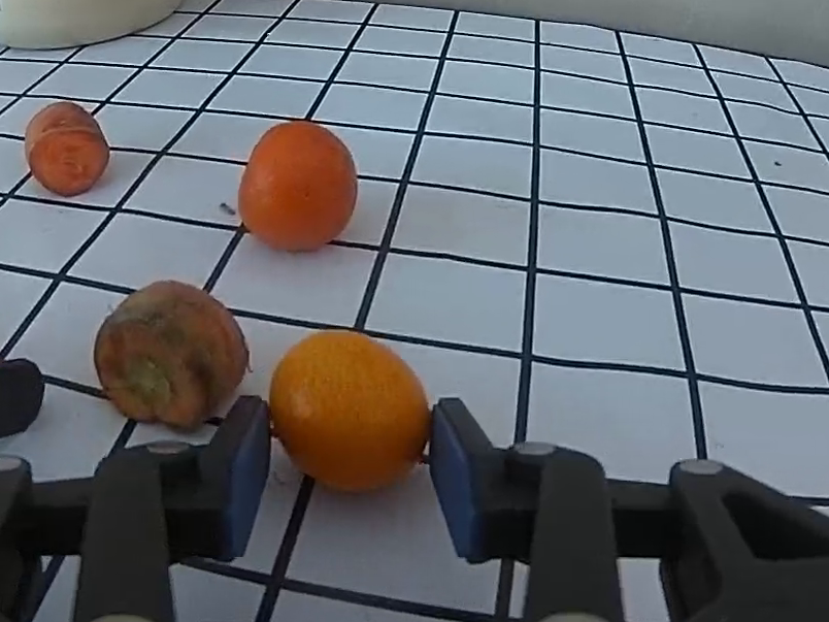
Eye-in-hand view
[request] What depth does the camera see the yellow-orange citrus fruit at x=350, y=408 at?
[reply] 13.8cm
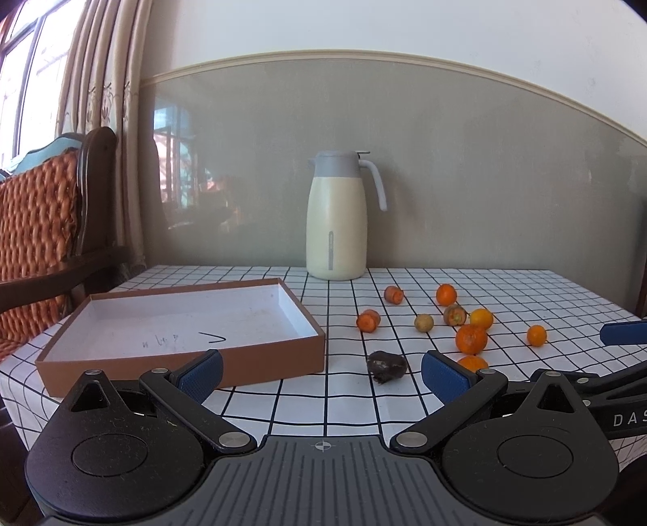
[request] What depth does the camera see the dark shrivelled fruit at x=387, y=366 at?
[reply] 29.5cm
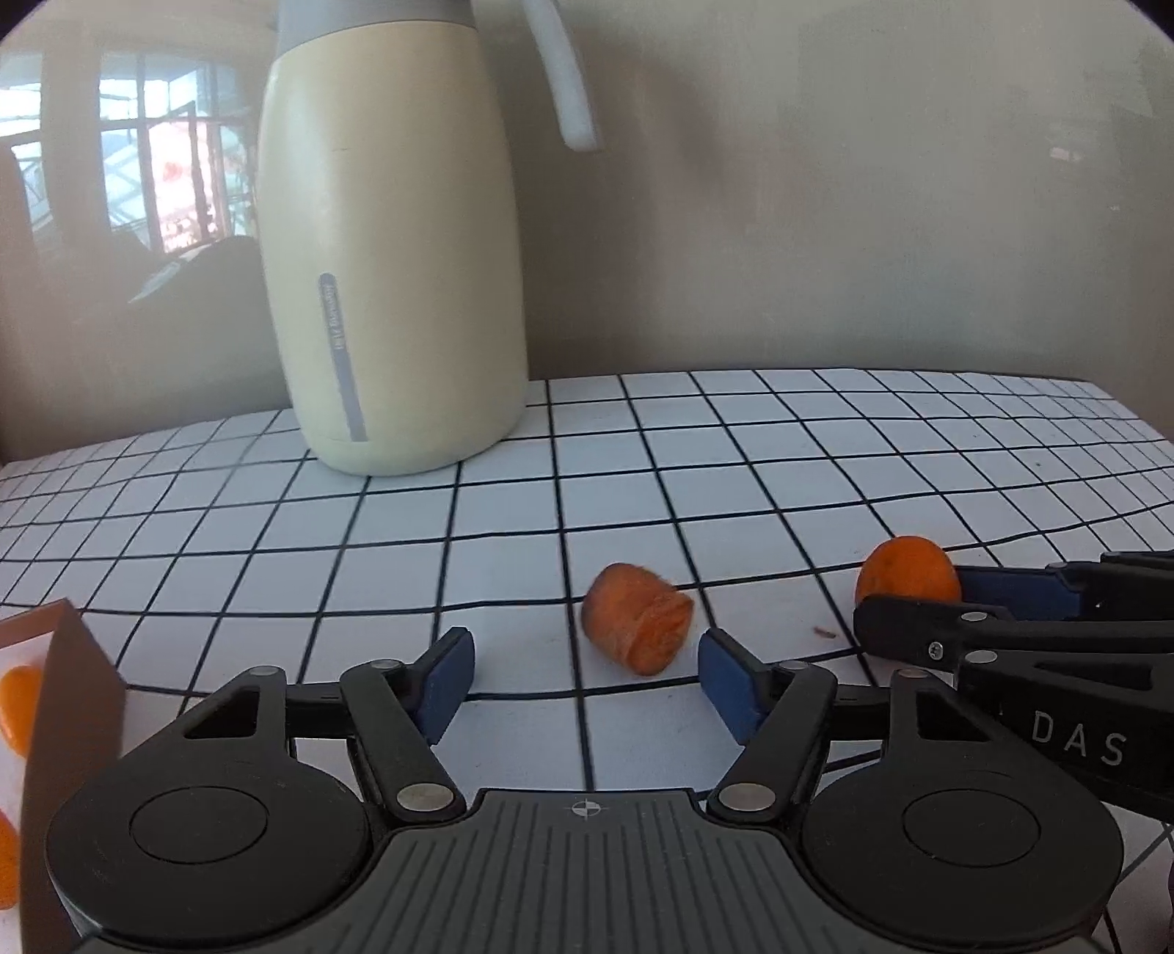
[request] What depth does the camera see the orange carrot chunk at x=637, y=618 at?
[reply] 15.6cm
